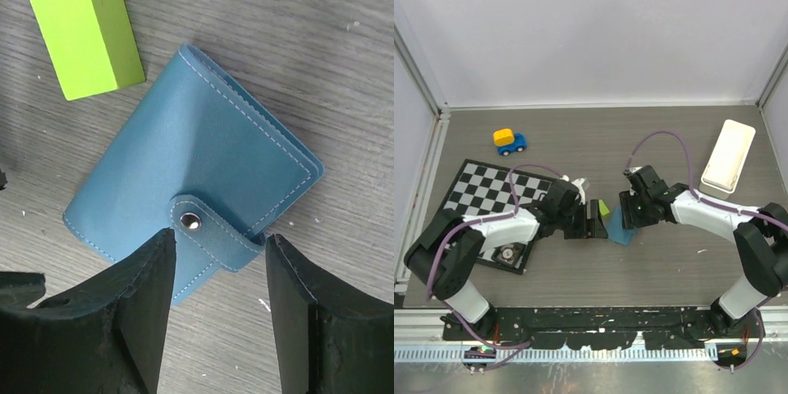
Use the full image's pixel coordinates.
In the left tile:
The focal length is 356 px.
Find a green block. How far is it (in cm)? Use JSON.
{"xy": [86, 45], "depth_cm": 13.1}
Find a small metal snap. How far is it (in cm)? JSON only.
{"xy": [189, 220], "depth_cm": 15.5}
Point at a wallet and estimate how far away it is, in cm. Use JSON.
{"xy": [197, 182], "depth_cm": 15.0}
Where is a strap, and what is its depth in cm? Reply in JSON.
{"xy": [218, 238], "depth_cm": 15.6}
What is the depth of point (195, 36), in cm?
14.5
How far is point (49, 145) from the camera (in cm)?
18.0
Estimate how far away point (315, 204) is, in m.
0.16
